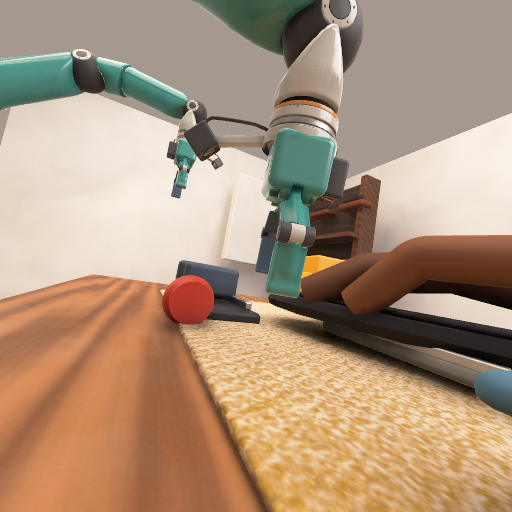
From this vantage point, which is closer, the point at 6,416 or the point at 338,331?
the point at 6,416

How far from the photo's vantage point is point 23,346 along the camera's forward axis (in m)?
0.160

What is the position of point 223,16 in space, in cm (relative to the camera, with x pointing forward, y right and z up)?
(21.6, -2.9, 21.1)

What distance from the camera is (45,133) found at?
5.920ft

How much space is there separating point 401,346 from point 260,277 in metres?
2.267

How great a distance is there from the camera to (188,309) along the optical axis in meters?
0.273

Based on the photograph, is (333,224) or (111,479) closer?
(111,479)

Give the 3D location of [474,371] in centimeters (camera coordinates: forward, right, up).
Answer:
(19.2, 17.1, -9.0)

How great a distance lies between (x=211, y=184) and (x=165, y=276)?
943mm

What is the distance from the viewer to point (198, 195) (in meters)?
2.260

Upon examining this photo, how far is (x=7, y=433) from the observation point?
0.286ft

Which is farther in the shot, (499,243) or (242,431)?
(499,243)

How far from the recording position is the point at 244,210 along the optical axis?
7.071 ft

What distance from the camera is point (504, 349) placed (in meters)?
0.191

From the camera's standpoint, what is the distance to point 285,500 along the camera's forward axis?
0.072m

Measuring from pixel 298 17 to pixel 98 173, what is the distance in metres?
2.201

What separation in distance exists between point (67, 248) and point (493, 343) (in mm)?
2309

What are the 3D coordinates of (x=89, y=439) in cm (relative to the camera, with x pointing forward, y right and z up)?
(9.1, -6.2, -6.8)

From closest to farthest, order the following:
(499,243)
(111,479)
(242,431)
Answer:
(111,479), (242,431), (499,243)

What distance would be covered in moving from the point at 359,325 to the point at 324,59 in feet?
0.819

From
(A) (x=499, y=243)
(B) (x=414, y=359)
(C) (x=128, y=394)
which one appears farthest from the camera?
(B) (x=414, y=359)

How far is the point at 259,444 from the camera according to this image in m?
0.095

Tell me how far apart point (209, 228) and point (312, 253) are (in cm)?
97.3
